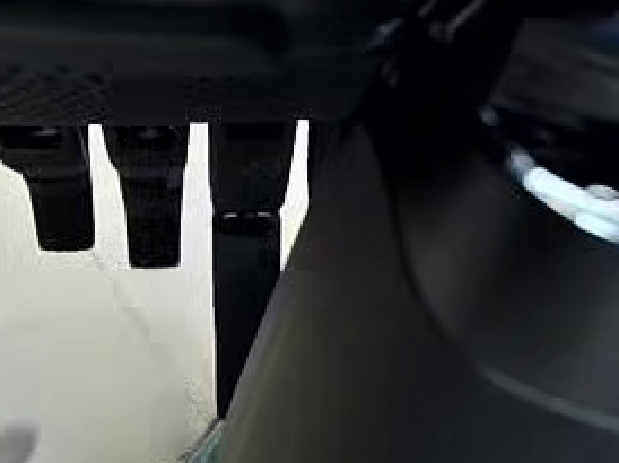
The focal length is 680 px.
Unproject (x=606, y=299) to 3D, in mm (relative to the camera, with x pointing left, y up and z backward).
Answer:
(-23, -5, -59)

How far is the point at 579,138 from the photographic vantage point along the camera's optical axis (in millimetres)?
67

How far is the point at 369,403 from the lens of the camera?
0.073 metres

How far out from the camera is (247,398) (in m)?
0.090

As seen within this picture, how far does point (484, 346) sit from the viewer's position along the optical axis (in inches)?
2.55

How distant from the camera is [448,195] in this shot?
6.5cm

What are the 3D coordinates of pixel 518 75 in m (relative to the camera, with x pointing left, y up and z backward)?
(-0.019, 0.014, -0.065)

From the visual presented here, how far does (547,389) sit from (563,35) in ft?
0.101

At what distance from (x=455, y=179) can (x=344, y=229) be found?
0.015m

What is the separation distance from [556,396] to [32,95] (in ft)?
0.207

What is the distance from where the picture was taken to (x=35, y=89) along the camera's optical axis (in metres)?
0.074

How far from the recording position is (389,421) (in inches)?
2.81

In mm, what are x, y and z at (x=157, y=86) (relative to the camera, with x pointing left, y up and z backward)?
(17, 16, -75)

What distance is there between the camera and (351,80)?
0.251 ft

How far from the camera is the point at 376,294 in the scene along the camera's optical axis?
0.071 meters
